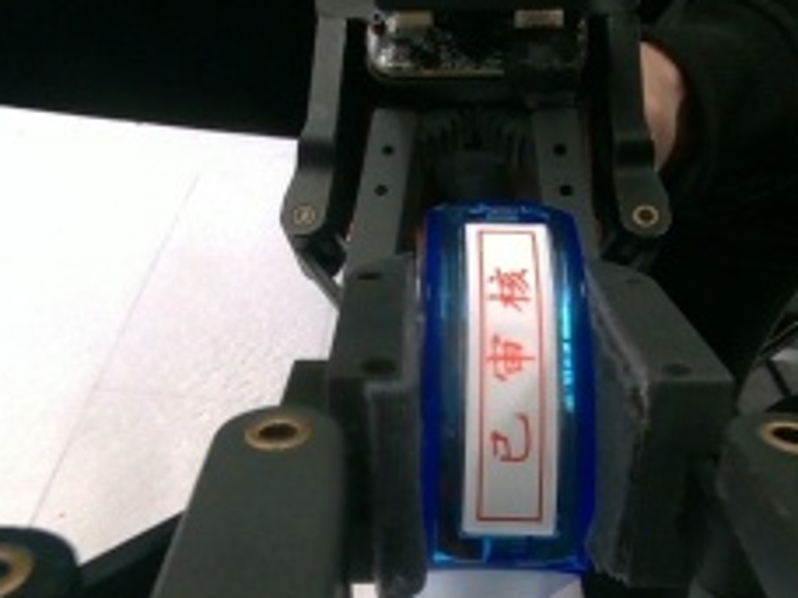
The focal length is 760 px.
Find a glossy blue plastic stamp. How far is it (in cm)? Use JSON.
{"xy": [509, 365], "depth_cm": 10.1}
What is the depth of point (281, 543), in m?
0.06
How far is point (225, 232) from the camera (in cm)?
41.5
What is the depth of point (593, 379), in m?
0.10
